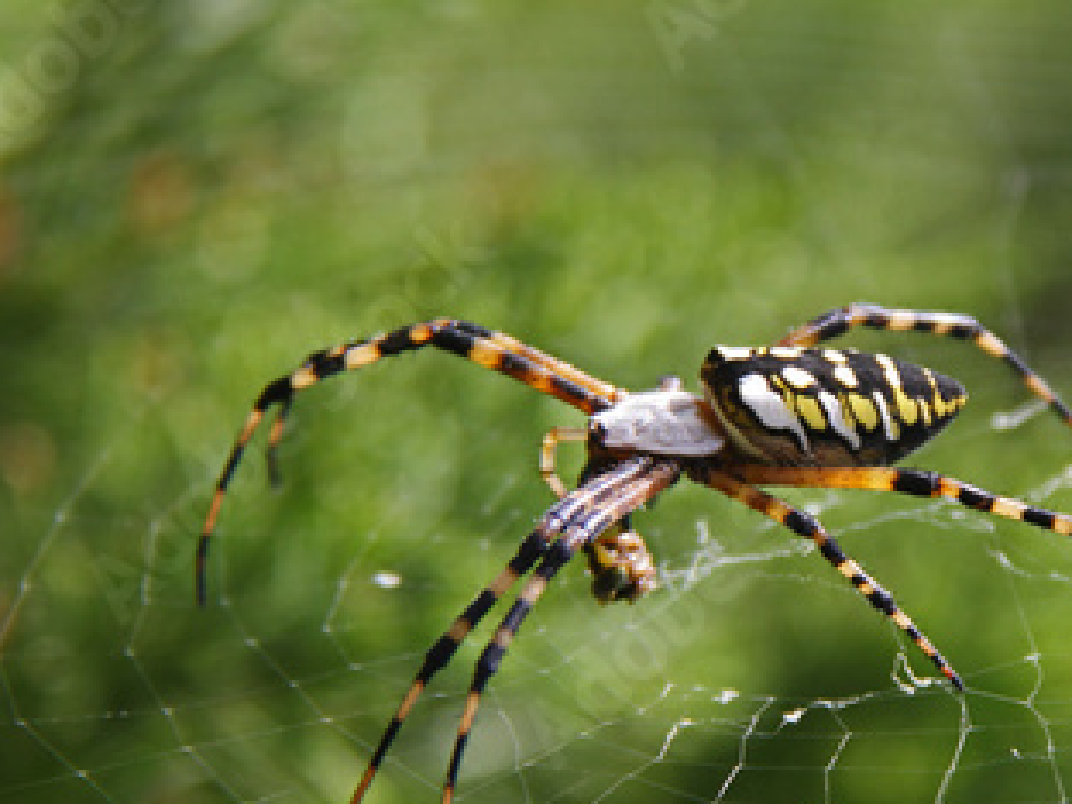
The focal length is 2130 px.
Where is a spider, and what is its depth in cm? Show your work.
Pixel: (702, 448)
Endpoints: (197, 561), (1063, 407)
Size in the image = sqrt((1063 - 197)^2 + (561 - 407)^2) = 880 px
Actual size: about 5.3 cm
Distance from the camera = focal length * actual size / size in the image = 2130 * 5.3 / 880 = 12.8 cm
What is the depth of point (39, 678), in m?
0.10
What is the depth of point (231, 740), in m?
0.11
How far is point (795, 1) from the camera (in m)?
0.17
